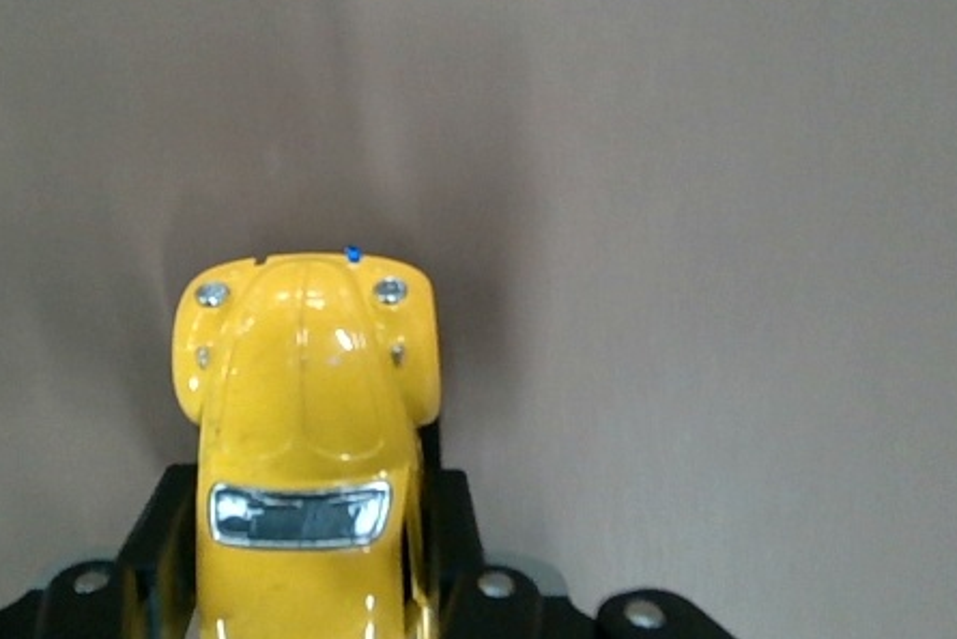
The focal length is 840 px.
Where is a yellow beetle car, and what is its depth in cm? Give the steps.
Location: (306, 353)
Edge pixels: (198, 496), (421, 482)
Span in the image = sqrt((421 - 198)^2 + (496 - 482)^2) = 223 px
Actual span: about 3.7 cm
Depth = focal length * actual span / span in the image = 840 * 3.7 / 223 = 13.9 cm
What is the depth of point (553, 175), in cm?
14.8
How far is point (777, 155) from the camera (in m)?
0.14
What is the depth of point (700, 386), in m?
0.15
